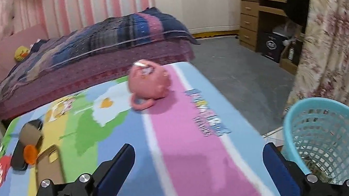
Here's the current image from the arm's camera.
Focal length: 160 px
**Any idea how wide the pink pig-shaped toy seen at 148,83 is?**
~89 mm

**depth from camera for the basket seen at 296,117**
~278 mm

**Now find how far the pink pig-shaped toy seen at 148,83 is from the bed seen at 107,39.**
~847 mm

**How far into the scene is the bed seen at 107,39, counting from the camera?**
~871 mm

